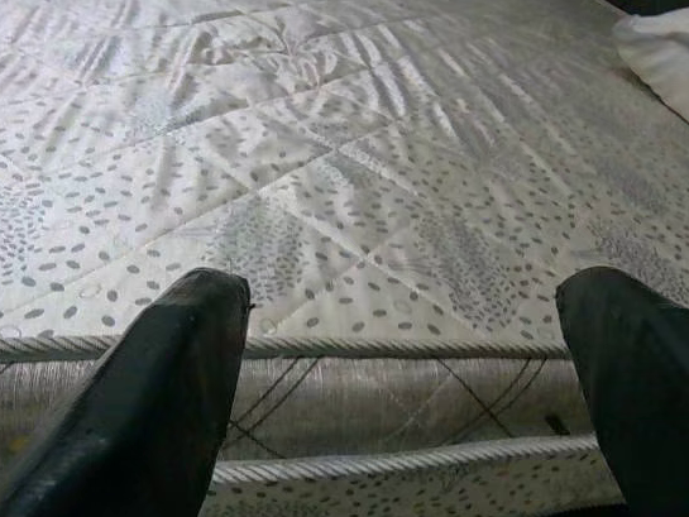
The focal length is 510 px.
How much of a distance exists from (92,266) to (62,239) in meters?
0.03

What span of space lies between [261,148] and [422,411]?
24.5cm

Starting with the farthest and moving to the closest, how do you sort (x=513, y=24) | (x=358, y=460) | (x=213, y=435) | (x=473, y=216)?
(x=513, y=24)
(x=473, y=216)
(x=358, y=460)
(x=213, y=435)

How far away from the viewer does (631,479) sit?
0.08m

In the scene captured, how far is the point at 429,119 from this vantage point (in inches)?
20.69

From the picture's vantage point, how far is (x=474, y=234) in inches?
15.30

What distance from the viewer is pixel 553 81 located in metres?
0.70

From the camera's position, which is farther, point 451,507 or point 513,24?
point 513,24

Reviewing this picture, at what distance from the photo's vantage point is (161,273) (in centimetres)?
30.1

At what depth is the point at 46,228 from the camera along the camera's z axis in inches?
12.33

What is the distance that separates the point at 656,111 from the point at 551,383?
0.59 m

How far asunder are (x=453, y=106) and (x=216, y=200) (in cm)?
31.8

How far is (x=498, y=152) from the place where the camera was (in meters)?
0.50

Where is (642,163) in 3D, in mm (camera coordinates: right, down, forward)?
(333, -106, 558)

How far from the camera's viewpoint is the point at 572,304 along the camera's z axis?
97 mm

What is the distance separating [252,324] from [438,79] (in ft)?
1.47

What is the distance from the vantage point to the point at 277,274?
1.040 ft

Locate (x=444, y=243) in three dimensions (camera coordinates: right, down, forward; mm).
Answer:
(73, -11, 373)

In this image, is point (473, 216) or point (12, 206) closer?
point (12, 206)

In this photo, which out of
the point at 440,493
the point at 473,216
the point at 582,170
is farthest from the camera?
the point at 582,170

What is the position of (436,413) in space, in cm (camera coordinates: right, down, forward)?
(5.4, 9.0, 29.8)

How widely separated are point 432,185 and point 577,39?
0.69 meters

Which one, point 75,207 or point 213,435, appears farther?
point 75,207
